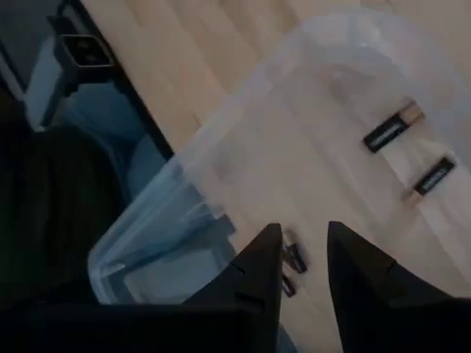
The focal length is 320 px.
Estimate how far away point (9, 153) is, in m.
0.539
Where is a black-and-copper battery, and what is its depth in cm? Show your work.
Pixel: (444, 167)
Endpoints: (406, 203), (450, 160)
Size in the image = sqrt((450 - 406)^2 + (203 - 160)^2) = 62 px
Real size ≈ 4.4 cm
Distance from the camera = focal length * real size / size in the image = 320 * 4.4 / 62 = 22.7 cm
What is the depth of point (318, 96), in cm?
25.6
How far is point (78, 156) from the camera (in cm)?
63.3
